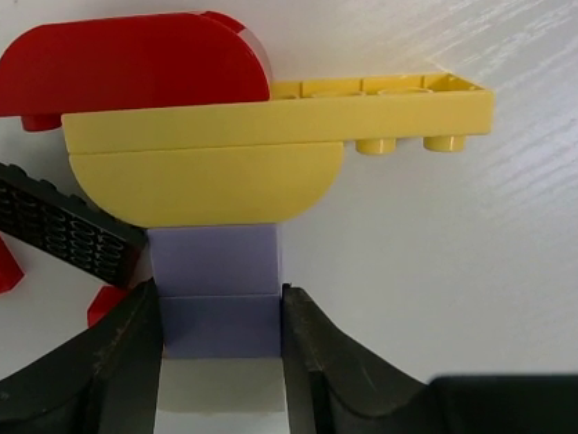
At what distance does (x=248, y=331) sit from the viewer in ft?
0.459

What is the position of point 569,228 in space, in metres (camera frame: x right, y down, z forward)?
(0.081, 0.004, 0.163)

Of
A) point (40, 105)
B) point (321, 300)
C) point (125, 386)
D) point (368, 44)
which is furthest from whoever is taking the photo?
point (321, 300)

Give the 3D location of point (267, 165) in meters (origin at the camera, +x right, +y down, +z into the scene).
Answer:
(-0.005, -0.012, 0.123)

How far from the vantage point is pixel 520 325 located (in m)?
0.175

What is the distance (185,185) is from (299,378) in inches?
2.04

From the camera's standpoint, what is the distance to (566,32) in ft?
0.468

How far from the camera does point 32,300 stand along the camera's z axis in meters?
0.172

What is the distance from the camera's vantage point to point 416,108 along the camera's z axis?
0.120 meters

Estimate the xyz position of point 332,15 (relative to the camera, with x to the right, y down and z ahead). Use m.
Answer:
(0.011, -0.051, 0.141)

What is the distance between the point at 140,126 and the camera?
11.8 centimetres

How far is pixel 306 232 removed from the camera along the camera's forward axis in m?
0.163

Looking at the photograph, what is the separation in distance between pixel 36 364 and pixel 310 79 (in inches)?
3.84

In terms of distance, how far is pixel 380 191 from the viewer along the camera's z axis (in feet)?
0.519

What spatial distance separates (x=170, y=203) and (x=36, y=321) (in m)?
0.084

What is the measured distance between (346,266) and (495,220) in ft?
0.147

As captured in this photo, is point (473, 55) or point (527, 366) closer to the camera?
point (473, 55)

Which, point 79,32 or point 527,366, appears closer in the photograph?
point 79,32

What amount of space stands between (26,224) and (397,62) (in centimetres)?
11.3

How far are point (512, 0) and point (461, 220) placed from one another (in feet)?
0.195

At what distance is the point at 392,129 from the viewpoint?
0.399ft

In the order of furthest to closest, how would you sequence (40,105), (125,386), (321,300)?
(321,300) → (40,105) → (125,386)
